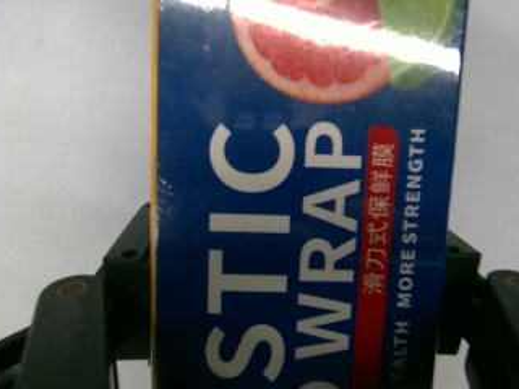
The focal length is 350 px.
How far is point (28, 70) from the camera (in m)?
0.109
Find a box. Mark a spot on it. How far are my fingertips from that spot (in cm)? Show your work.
Where the fingertips would meet: at (271, 221), depth ≈ 11.2 cm
Box: at (308, 88), depth ≈ 5.2 cm
Ahead = object depth - fingertip depth = 5.2 - 11.2 = -6.0 cm
Right of the fingertips ≈ 0.1 cm
Down from the fingertips ≈ -2.4 cm
Total distance = sqrt(ahead^2 + right^2 + down^2) = sqrt((-6.0)^2 + 0.1^2 + (-2.4)^2) = 6.5 cm
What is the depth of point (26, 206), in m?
0.114
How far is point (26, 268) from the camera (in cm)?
11.6
